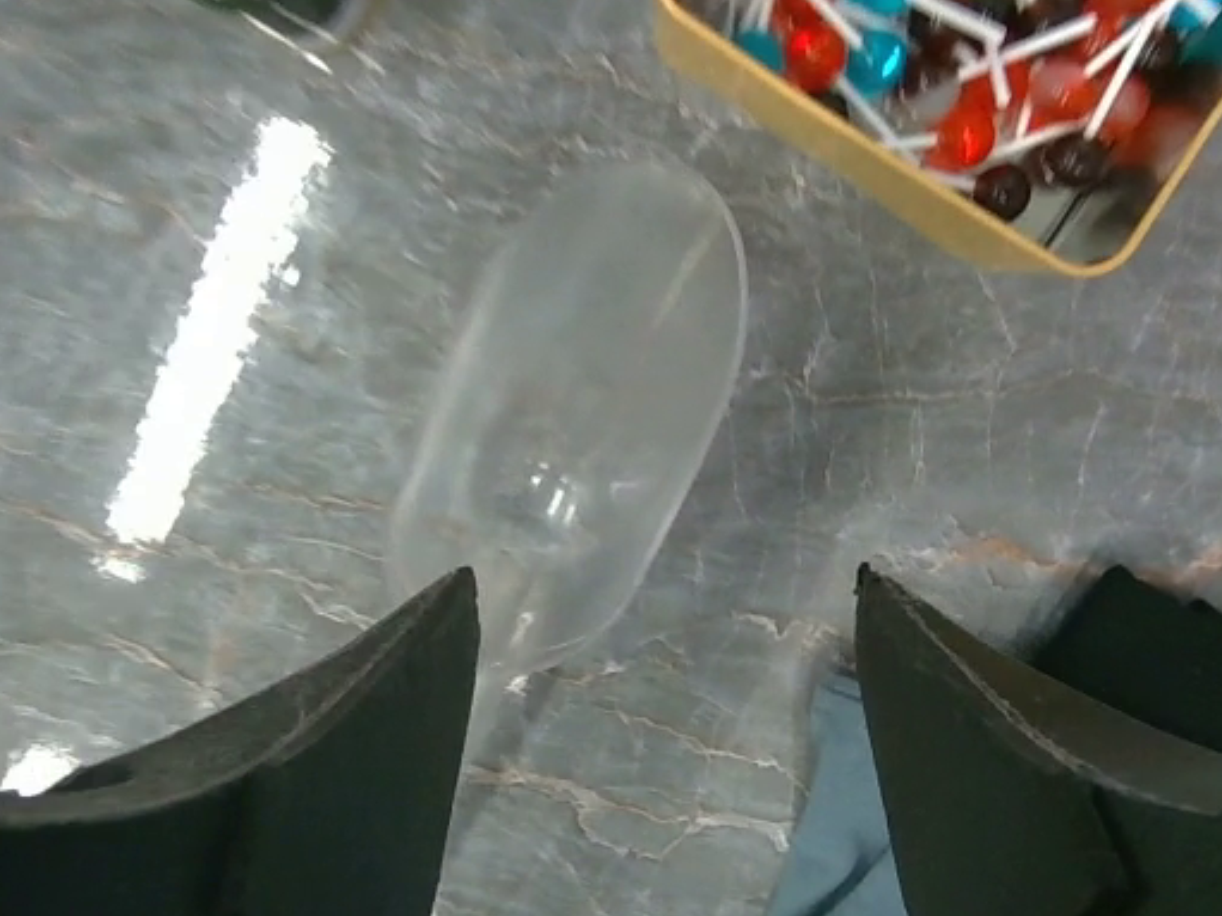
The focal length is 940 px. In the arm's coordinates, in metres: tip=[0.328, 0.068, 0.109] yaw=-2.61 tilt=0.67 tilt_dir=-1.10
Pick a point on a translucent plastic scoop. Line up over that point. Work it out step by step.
Translucent plastic scoop: pixel (589, 379)
Spot straight below the gripper: (651, 468)
Offset right in the picture ≈ -0.015 m
Offset up in the picture ≈ 0.023 m
Picture right, in the arm's axes = (cos(yaw), sin(yaw)) = (cos(-2.61), sin(-2.61)) = (-0.862, -0.507)
Picture up, in the arm's axes = (-sin(yaw), cos(yaw)) = (0.507, -0.862)
Move = offset right × picture right + offset up × picture up = -0.015 × (-0.862, -0.507) + 0.023 × (0.507, -0.862) = (0.025, -0.012) m
Target = tip + move = (0.328, 0.068) + (0.025, -0.012) = (0.353, 0.056) m
Length of the move = √(0.025² + (-0.012)²) = 0.028 m
Lined up to begin with (within 0.02 m)? 0.028 ≥ 0.02, so no
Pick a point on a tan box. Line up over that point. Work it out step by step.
Tan box: pixel (694, 49)
Spot straight below the gripper: (651, 468)
Offset right in the picture ≈ 0.010 m
Offset up in the picture ≈ 0.095 m
Picture right, in the arm's axes = (cos(yaw), sin(yaw)) = (cos(-2.61), sin(-2.61)) = (-0.862, -0.507)
Picture up, in the arm's axes = (-sin(yaw), cos(yaw)) = (0.507, -0.862)
Move = offset right × picture right + offset up × picture up = 0.010 × (-0.862, -0.507) + 0.095 × (0.507, -0.862) = (0.040, -0.087) m
Target = tip + move = (0.328, 0.068) + (0.040, -0.087) = (0.368, -0.019) m
Length of the move = √(0.040² + (-0.087)²) = 0.096 m
Lined up to begin with (within 0.02 m)? 0.096 ≥ 0.02, so no
